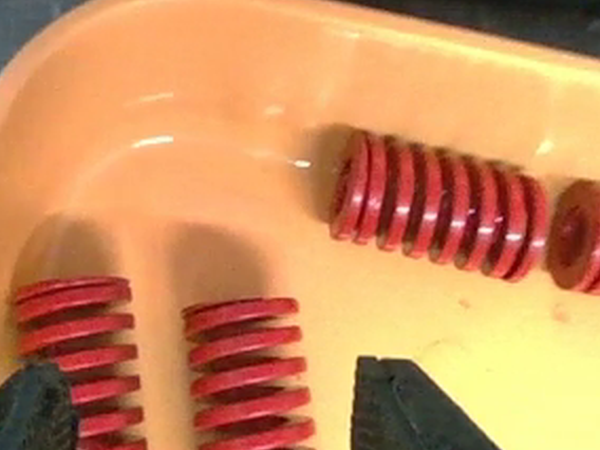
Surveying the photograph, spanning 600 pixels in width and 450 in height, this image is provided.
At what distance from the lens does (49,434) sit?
0.261 ft

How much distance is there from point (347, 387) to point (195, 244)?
57mm

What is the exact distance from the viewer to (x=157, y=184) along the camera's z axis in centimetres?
23.0

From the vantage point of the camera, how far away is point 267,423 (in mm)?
199

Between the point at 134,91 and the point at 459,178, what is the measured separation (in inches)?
3.47

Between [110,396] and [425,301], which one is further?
[425,301]

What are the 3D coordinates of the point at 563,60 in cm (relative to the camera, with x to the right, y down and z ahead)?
(6.1, -3.9, 19.6)

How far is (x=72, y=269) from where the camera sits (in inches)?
8.66

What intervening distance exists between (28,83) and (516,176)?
12.9cm

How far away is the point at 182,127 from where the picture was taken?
0.232 meters

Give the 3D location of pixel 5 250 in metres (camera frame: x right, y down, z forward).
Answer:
(-0.068, 0.006, 0.187)

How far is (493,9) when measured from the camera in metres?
0.268

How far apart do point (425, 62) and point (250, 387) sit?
89mm

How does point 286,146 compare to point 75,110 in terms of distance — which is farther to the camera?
point 286,146

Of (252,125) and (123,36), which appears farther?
(252,125)

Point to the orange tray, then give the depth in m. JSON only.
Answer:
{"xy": [163, 89], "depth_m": 0.218}

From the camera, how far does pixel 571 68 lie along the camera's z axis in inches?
7.71

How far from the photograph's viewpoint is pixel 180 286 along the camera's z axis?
22.7 cm
